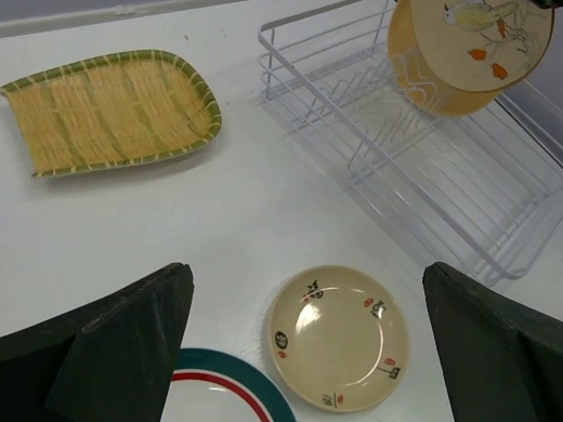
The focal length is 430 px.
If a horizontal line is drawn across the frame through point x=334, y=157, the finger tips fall below it.
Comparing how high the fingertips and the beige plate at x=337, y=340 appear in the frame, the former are higher.
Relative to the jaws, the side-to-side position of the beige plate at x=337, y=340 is 19 mm to the right.
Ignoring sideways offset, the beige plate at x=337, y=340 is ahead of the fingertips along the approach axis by 100 mm.
